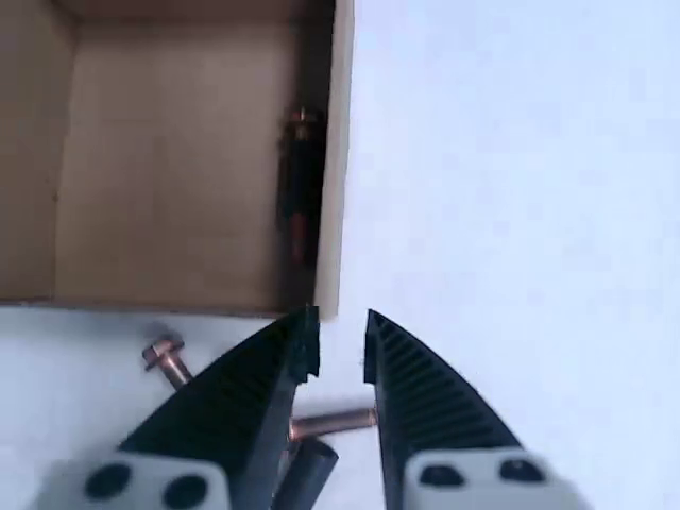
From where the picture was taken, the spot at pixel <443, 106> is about 22.8 centimeters away.
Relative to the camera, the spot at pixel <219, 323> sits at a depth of 23.2 centimeters.
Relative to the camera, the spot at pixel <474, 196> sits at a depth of 22.3 centimeters.
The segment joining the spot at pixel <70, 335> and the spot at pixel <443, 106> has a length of 21.4 centimeters.
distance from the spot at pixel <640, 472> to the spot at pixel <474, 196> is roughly 13.8 centimeters
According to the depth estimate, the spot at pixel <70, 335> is 24.0 centimeters from the camera.
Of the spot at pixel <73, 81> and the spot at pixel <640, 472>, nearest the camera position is the spot at pixel <640, 472>.
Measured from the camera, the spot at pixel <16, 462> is 24.0 centimeters away.
